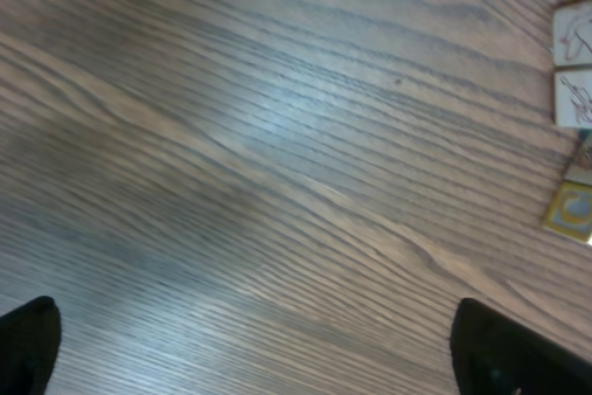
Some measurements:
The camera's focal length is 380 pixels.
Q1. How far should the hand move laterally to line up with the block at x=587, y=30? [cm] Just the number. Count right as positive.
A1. +16.6

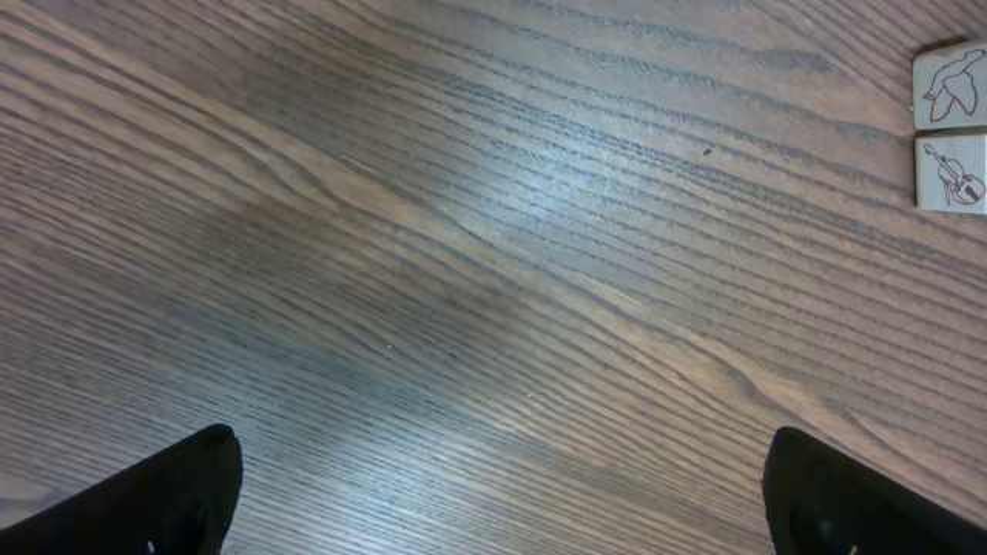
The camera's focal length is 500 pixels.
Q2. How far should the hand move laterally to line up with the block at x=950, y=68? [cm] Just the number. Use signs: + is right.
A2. +17.1

